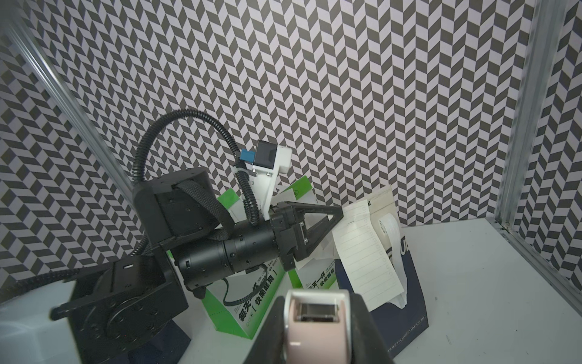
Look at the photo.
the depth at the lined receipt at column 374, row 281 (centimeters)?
27.7 centimeters.
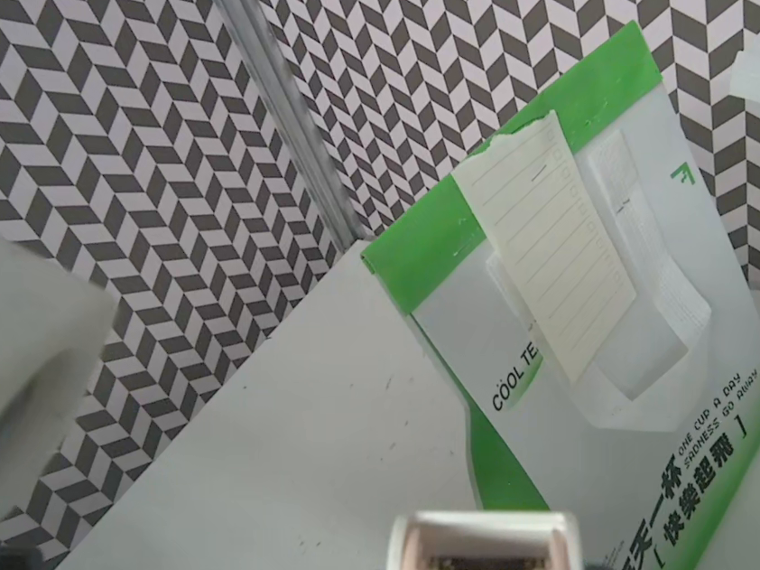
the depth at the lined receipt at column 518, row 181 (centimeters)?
27.5 centimeters.
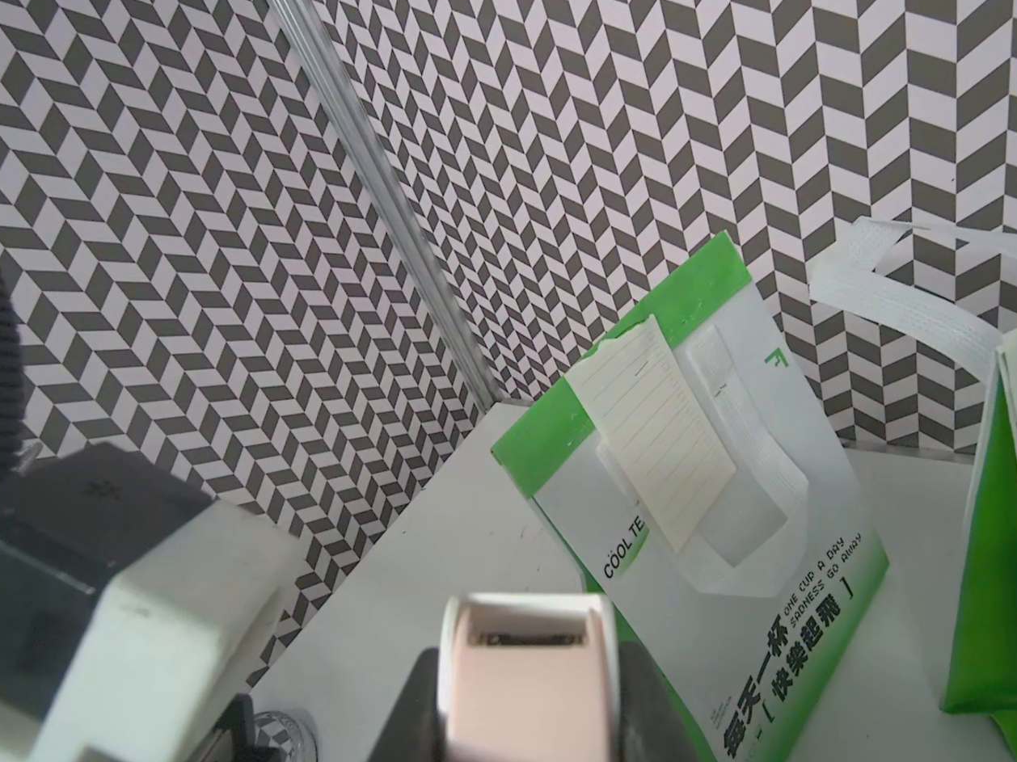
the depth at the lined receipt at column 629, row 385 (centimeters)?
29.3 centimeters.
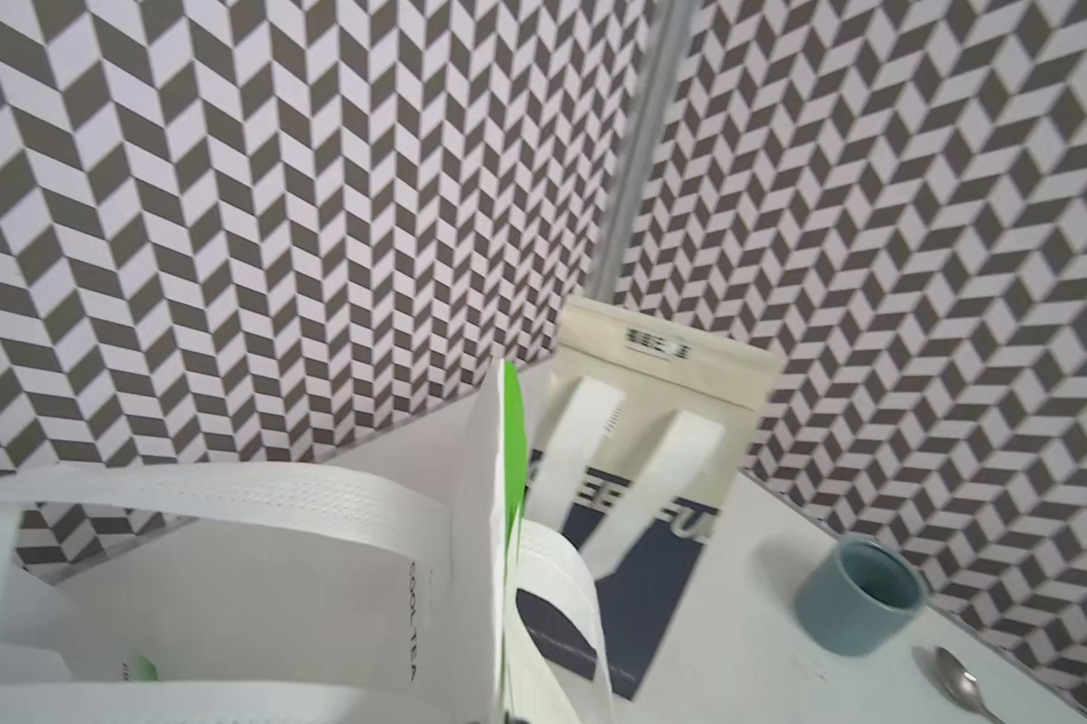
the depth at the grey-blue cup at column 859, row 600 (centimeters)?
43.7 centimeters.
